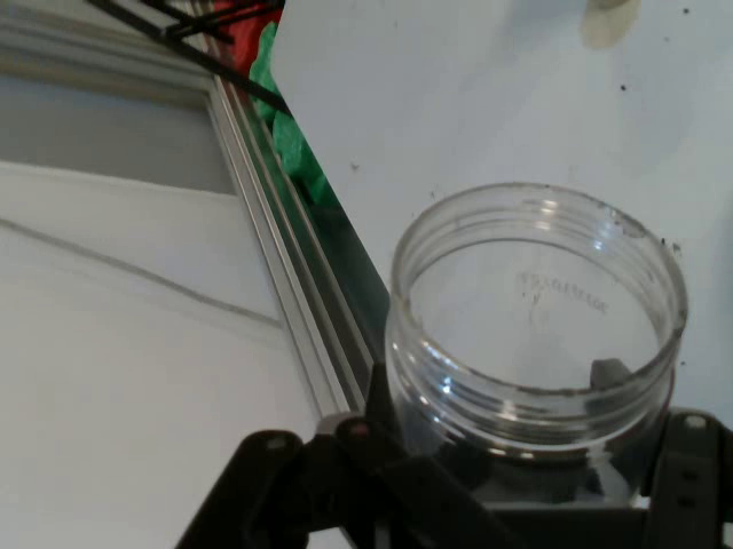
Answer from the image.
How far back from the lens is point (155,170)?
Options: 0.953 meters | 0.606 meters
0.953 meters
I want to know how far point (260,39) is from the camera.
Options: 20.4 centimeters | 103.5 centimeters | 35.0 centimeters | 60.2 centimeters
103.5 centimeters
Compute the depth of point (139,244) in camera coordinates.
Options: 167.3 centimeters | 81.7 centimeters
81.7 centimeters
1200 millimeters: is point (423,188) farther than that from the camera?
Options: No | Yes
No
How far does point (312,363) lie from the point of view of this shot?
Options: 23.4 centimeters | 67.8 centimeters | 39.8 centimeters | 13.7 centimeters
67.8 centimeters
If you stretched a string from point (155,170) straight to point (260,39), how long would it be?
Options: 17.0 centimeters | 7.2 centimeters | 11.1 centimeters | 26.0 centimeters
26.0 centimeters
